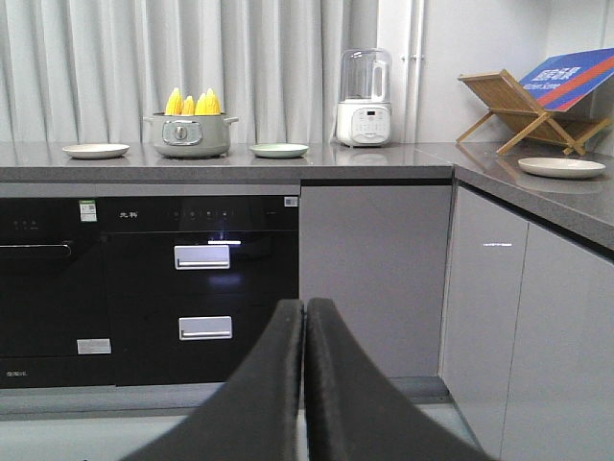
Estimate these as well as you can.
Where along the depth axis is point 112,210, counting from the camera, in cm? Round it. about 139 cm
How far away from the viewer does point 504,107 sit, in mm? about 1764 mm
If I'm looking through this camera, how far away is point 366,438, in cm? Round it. about 6 cm
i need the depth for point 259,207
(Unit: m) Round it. about 1.41 m
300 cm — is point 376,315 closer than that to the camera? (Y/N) Y
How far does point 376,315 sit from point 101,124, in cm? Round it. about 132 cm
